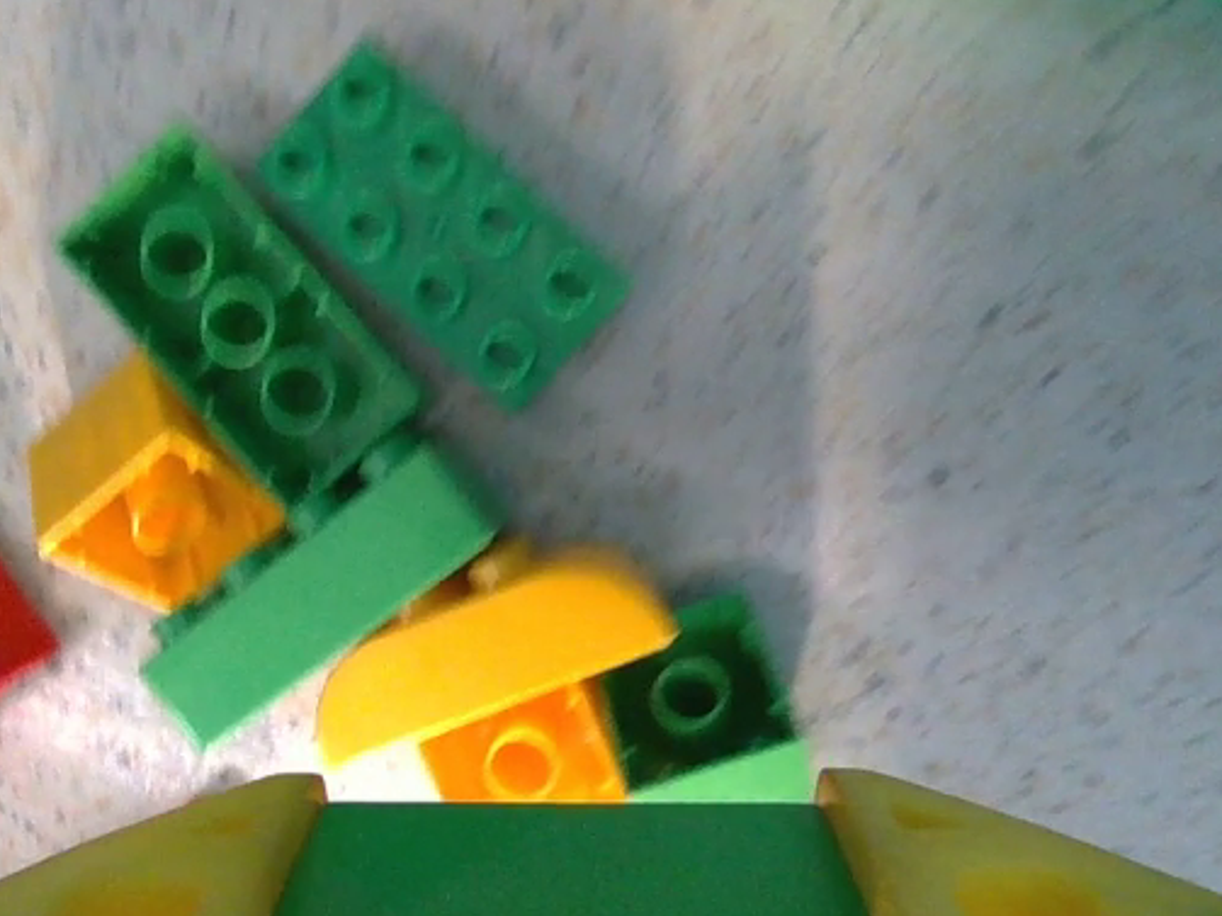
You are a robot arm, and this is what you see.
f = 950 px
Before the grasp: does the curved yellow brick at <581, 611> fit within a 4 centimetres grip aperture?
1) No
2) Yes
2) Yes
Can the hand, opened 5 centimetres, get around the green lego at <375, 173>?
1) Yes
2) No
1) Yes
Looking at the green brick at <295, 608>, how wide is it?
1) 3.7 centimetres
2) 1.9 centimetres
2) 1.9 centimetres
Measure longest side of the curved yellow brick at <581, 611>.
1) 2.9 centimetres
2) 6.0 centimetres
3) 1.4 centimetres
2) 6.0 centimetres
Let me know the length of the green lego at <375, 173>.
1) 10.8 centimetres
2) 6.2 centimetres
2) 6.2 centimetres
Longest visible extent of the green brick at <295, 608>?
1) 10.5 centimetres
2) 17.7 centimetres
3) 29.7 centimetres
4) 6.3 centimetres
4) 6.3 centimetres
